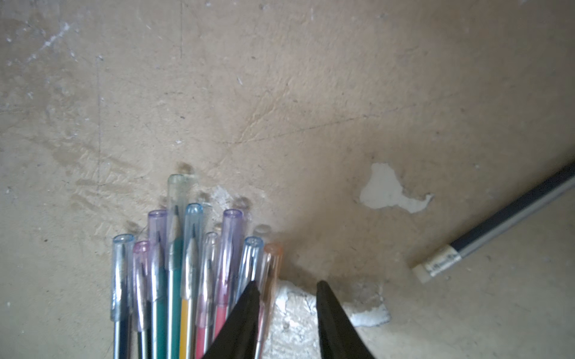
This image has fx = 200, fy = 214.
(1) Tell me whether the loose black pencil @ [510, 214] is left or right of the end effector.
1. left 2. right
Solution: 2
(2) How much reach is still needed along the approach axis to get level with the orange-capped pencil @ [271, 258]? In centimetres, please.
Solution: 1.4 cm
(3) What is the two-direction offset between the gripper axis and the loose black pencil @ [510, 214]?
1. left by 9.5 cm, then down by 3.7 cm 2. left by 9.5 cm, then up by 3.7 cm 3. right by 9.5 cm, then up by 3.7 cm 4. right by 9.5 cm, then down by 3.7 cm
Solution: 3
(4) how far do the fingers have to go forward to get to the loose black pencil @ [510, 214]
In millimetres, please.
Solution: 9 mm
